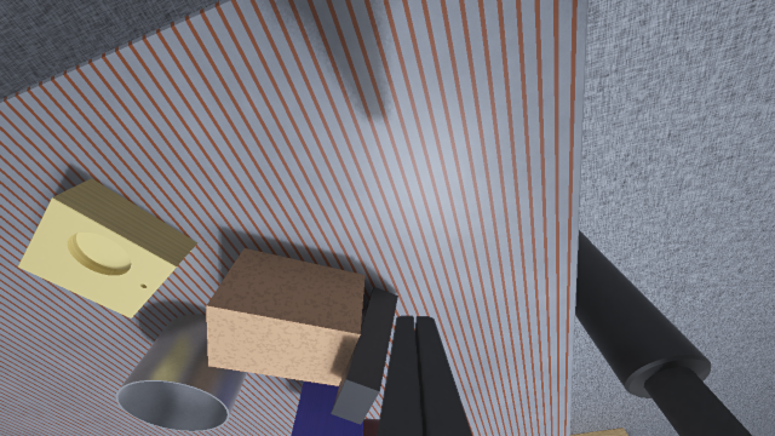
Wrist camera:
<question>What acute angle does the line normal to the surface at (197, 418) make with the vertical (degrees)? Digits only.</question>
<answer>90</answer>
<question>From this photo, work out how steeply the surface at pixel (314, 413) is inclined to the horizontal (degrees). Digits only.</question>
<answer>90</answer>
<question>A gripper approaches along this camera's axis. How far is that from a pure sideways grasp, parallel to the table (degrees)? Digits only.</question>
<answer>57</answer>
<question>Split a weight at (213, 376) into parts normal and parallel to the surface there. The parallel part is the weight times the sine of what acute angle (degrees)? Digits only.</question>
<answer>90</answer>
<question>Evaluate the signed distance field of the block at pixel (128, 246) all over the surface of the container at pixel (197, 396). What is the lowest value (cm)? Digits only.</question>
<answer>3.7</answer>
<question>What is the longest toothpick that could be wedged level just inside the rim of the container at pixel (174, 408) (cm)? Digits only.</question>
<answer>9.3</answer>
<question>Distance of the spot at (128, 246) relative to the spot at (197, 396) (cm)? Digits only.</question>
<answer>20.6</answer>
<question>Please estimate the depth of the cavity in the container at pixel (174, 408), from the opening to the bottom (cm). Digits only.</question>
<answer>6.2</answer>
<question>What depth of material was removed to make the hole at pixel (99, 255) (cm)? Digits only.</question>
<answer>0.7</answer>
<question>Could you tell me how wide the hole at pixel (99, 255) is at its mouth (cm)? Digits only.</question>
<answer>4.2</answer>
